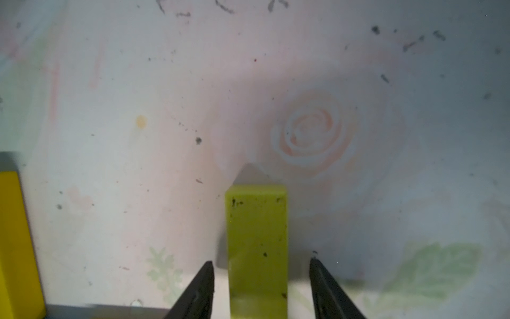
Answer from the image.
Query: what depth is the small yellow-green block seen at [256, 221] at
Result: It's about 8.2 cm away.
Query: In the gripper's own coordinates, how far up or down is the small yellow-green block seen at [256, 221] from its approach axis?
Result: 2.9 cm up in the tool frame.
